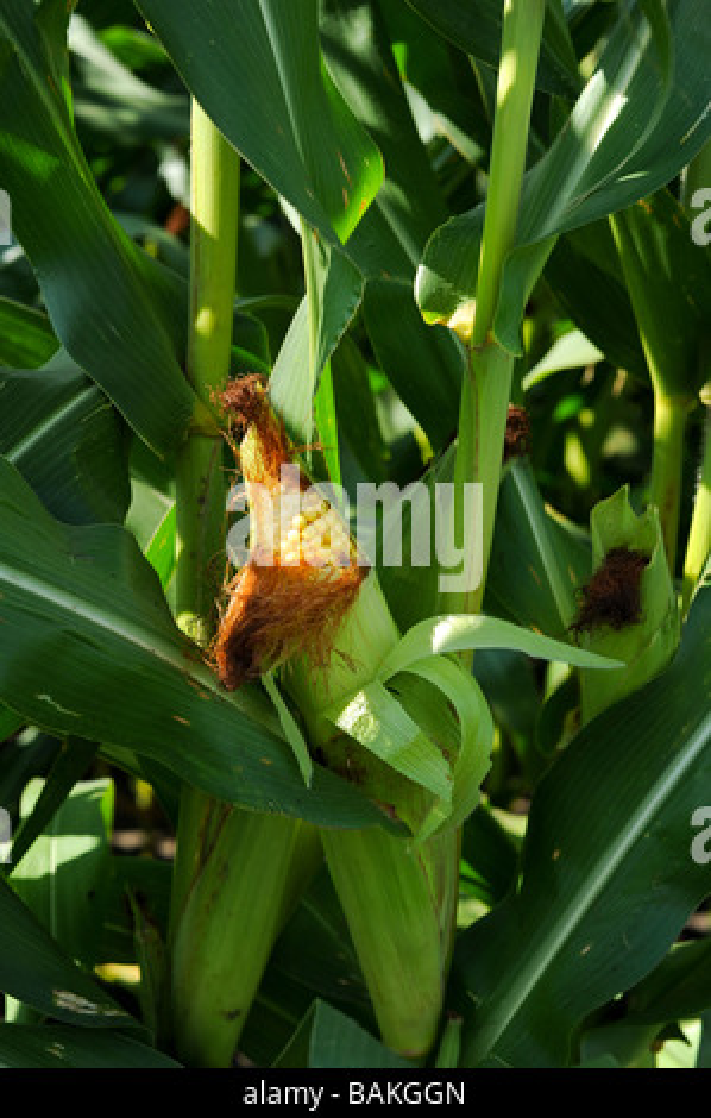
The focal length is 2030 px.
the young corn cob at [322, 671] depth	84.4 centimetres
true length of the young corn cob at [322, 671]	28.5 centimetres
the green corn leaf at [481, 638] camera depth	80.2 centimetres
